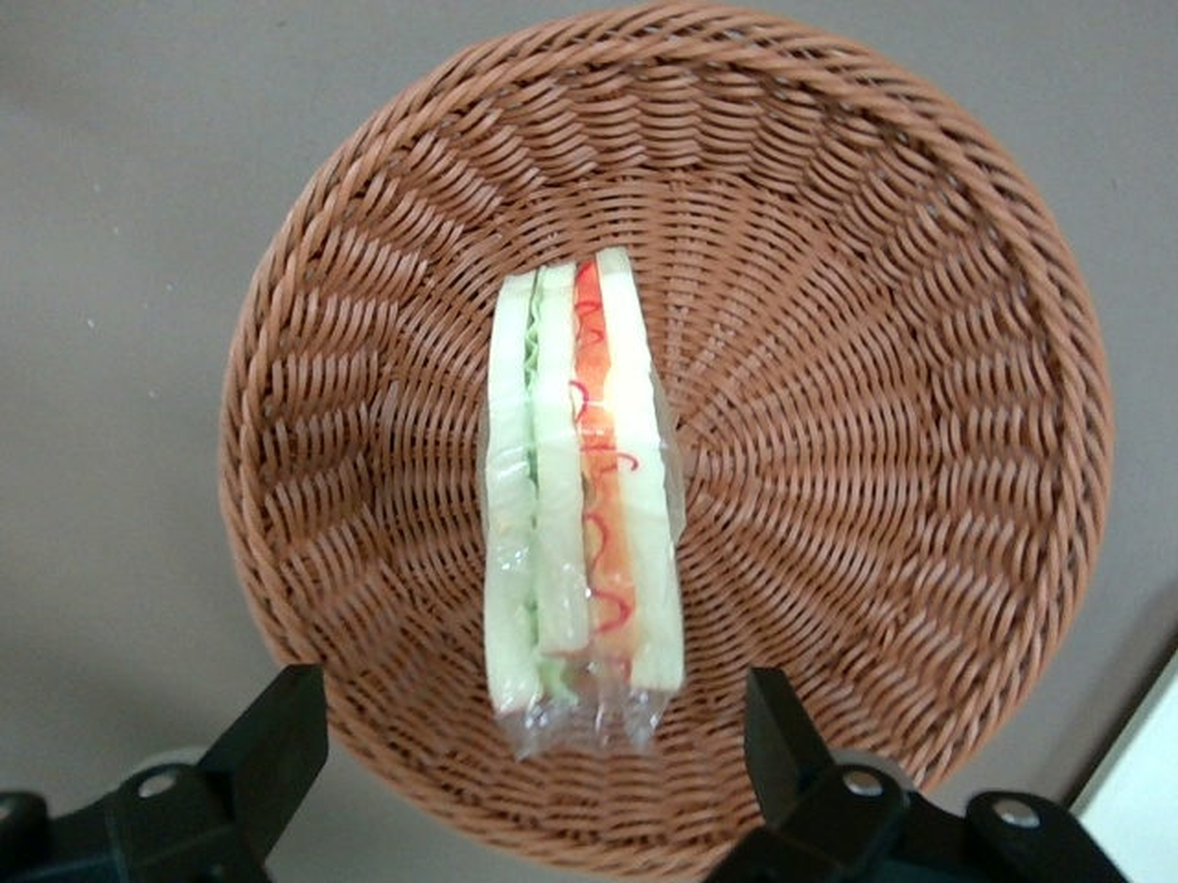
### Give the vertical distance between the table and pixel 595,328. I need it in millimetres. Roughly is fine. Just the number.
81

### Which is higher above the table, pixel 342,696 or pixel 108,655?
pixel 342,696

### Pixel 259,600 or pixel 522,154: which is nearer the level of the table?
pixel 522,154

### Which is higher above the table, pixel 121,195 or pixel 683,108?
pixel 683,108

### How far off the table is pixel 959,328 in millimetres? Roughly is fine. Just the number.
30

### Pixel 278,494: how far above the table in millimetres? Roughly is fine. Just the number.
45

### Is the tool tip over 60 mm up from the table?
Yes

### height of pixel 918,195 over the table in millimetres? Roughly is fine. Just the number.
43

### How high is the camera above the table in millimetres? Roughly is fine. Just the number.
285

